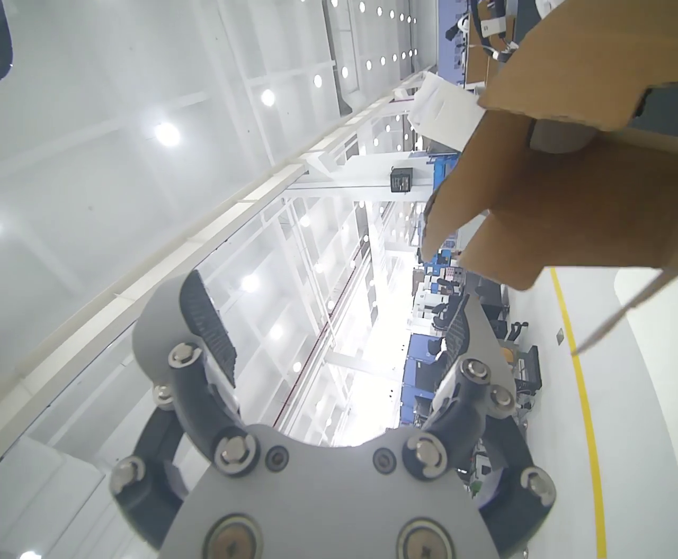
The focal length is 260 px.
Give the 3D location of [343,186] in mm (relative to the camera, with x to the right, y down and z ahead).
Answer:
(437, -3318, 8679)

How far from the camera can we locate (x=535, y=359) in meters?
2.49

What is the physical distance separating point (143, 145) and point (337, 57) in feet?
32.98

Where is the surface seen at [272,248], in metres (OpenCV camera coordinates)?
(-2.349, -1.394, 10.220)

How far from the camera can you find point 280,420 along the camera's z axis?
36.505 feet

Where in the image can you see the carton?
[531, 180]

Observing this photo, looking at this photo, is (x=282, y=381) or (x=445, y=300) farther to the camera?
(x=282, y=381)

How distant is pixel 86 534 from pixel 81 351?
17.838 feet

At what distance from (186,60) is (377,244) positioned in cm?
1013.3

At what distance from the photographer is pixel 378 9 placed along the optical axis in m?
12.27

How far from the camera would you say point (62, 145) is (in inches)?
186.08

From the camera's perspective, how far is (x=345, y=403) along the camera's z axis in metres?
13.21

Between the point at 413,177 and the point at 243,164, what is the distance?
5618 mm

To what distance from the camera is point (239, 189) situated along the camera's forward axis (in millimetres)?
8466

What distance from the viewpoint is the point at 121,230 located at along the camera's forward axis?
5866 mm

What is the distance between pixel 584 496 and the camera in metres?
1.32

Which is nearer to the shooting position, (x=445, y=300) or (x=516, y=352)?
(x=516, y=352)

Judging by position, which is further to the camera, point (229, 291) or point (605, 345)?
point (229, 291)
